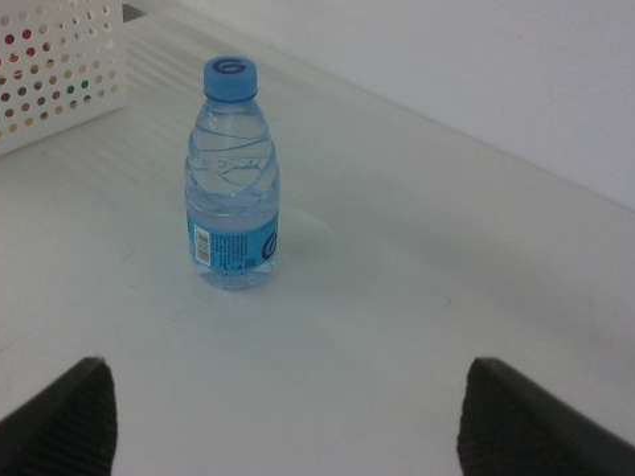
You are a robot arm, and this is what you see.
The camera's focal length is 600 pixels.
**Relative to my gripper, is the blue cap near (229, 70) on the left or the right?**
left

**Robot, how far forward along the approach axis is the blue cap near (229, 70) from your fingertips (meters)? Number only.**
0.255

**up or down, tool frame, gripper line to the blue cap near (229, 70), how far
Measure in meters. Number only. Count down as positive.**
-0.041

